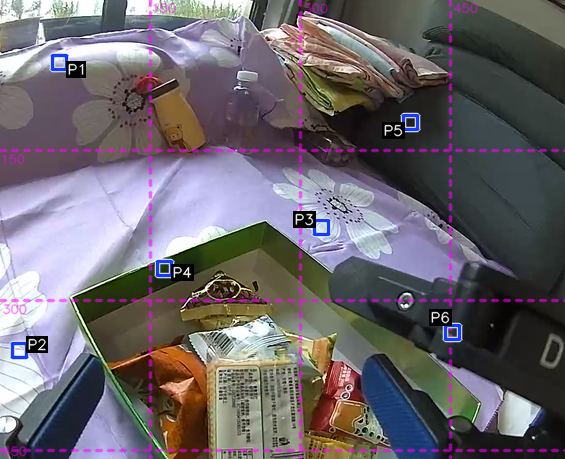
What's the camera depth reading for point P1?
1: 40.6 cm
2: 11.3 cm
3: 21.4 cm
1
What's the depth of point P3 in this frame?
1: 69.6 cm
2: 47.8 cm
2
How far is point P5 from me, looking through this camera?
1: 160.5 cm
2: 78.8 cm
2
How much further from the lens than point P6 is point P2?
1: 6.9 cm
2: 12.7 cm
2
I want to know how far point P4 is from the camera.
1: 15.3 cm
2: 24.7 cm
2
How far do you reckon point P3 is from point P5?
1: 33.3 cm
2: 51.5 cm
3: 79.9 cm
2
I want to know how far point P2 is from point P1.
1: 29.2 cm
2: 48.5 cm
2
